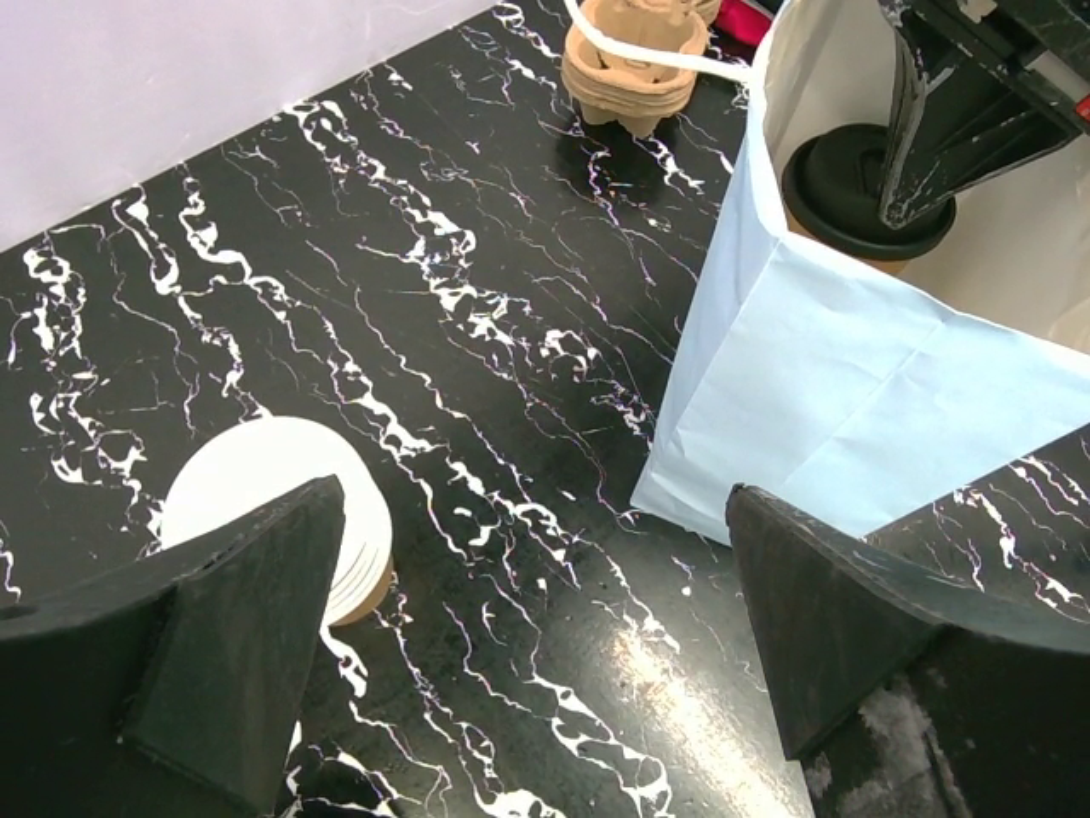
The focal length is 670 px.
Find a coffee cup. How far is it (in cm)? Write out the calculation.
Location: (852, 191)
Opposite edges: (809, 140), (915, 257)
Span in pixels = sqrt((915 - 809)**2 + (257 - 140)**2) = 158 px
Physical span ~ 8.5 cm
Depth = focal length * physical span / span in pixels = 670 * 8.5 / 158 = 36.0 cm
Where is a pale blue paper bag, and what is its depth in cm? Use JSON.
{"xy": [818, 392], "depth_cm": 24.2}
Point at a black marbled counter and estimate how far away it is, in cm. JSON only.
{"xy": [426, 307], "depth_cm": 49.0}
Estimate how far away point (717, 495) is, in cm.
35.8
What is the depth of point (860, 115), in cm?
36.4
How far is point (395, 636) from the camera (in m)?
0.396
